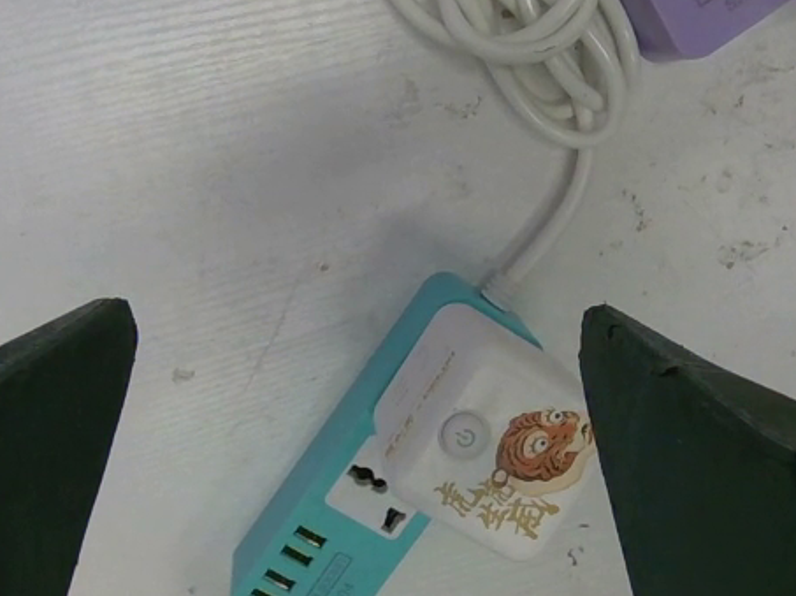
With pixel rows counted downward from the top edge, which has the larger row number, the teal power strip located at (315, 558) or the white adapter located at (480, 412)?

the teal power strip

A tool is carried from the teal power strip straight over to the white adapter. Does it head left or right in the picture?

right

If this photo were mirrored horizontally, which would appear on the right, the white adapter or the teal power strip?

the teal power strip

